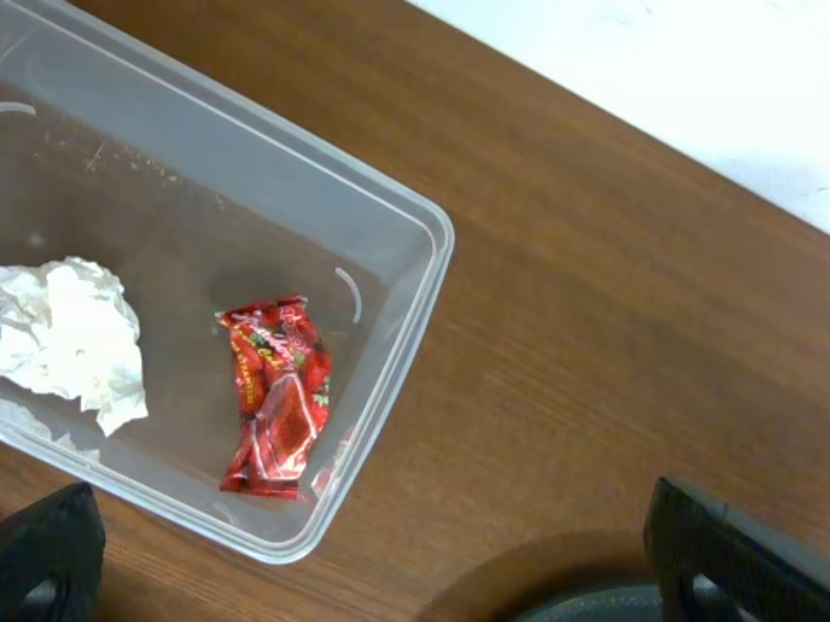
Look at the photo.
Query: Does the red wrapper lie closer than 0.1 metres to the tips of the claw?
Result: No
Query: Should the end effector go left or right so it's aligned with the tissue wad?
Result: Left
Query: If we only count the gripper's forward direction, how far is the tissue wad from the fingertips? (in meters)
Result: 0.184 metres
